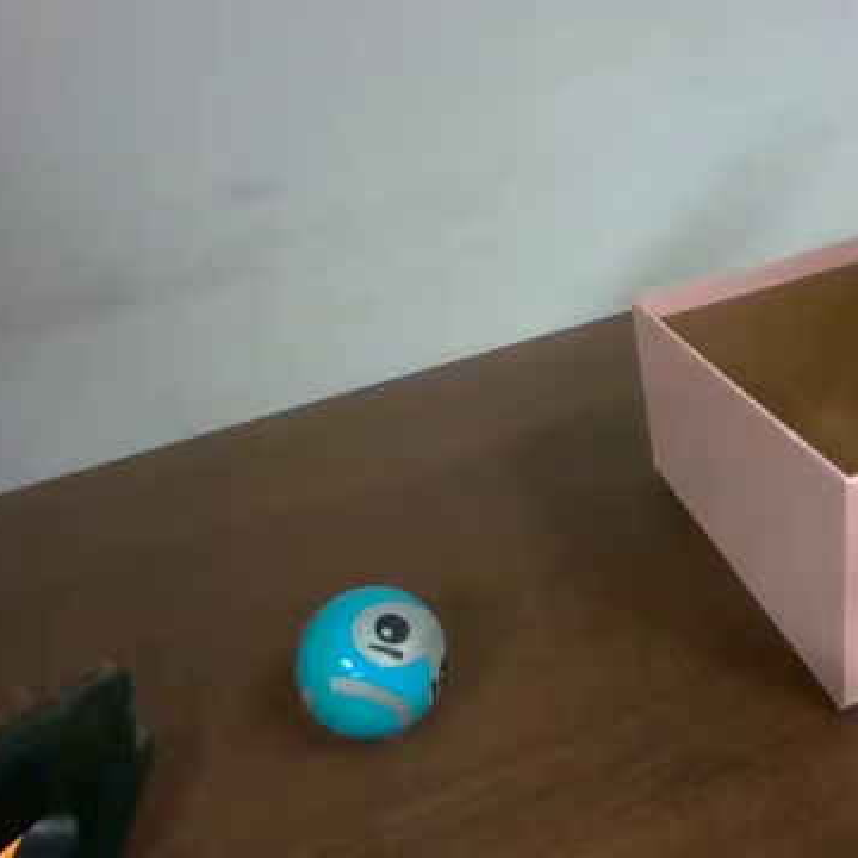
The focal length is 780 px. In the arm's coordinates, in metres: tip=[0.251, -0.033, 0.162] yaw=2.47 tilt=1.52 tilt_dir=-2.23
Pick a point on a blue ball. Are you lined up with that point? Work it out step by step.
Blue ball: pixel (370, 658)
Spot straight below the gripper: below the picture
Offset right in the picture ≈ -0.081 m
Offset up in the picture ≈ 0.142 m
Picture right, in the arm's axes = (cos(yaw), sin(yaw)) = (cos(2.47), sin(2.47)) = (-0.783, 0.622)
Picture up, in the arm's axes = (-sin(yaw), cos(yaw)) = (-0.622, -0.783)
Move = offset right * picture right + offset up * picture up = -0.081 * (-0.783, 0.622) + 0.142 * (-0.622, -0.783) = (-0.025, -0.162) m
New position = tip + move = (0.251, -0.033) + (-0.025, -0.162) = (0.226, -0.195) m
Length of the move = sqrt((-0.025)^2 + (-0.162)^2) = 0.164 m
Lined up (within 0.02 m)? 0.164 >= 0.02, so no
